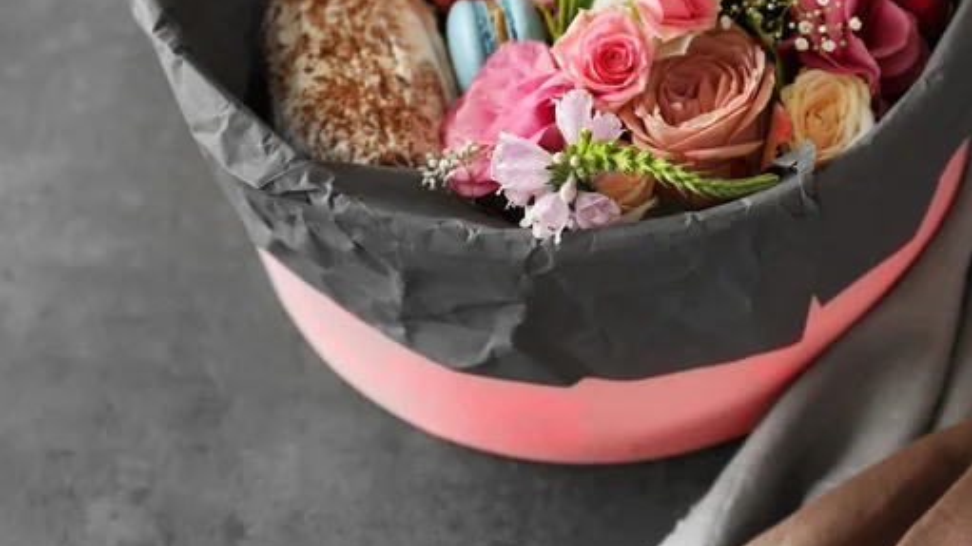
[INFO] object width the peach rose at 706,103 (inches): 1.9
